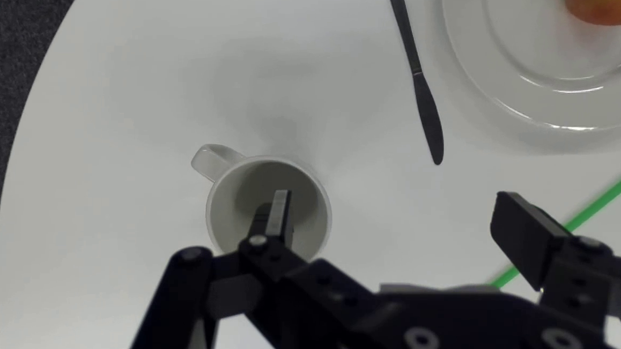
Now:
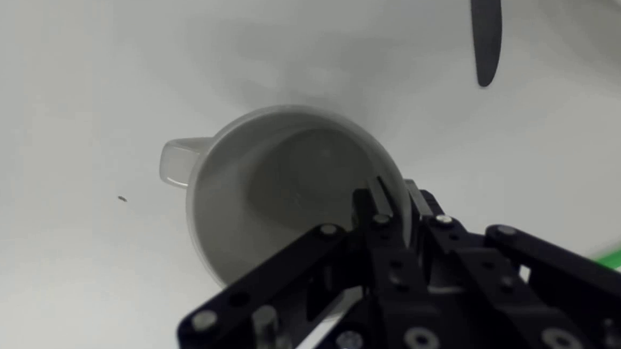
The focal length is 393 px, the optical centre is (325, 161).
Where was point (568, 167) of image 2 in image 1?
hidden
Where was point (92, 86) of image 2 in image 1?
[167, 218]
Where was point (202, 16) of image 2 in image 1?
[241, 156]
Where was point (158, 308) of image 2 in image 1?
out of view
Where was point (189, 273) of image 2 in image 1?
hidden
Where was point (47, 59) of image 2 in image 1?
[129, 205]
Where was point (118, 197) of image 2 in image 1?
hidden
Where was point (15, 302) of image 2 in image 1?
out of view
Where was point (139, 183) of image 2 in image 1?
hidden
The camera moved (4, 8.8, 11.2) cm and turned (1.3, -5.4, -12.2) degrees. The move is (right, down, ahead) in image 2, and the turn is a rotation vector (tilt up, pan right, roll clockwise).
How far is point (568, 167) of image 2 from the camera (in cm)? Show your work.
Same point in image 1: hidden, so can't triangulate
Depth by eye ~ 24.6 cm
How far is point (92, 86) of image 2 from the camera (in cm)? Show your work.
Same point in image 1: (167, 218)
Lens distortion: small
Corrected for the turn = (167, 218) rotated by (-1.3, 5.4, 12.2) degrees = (199, 195)
Shift in y = 195 - 86 = 109 px
Pixels from centre = 195 - 161 = 34 px
Depth = (focal length * move down - pixels from centre * move ahead) / shift = (393 * 8.8 - 34 * 11.2) / 109 = (3458.4 - 380.8) / 109 = 3077.6 / 109 = 28.2 cm
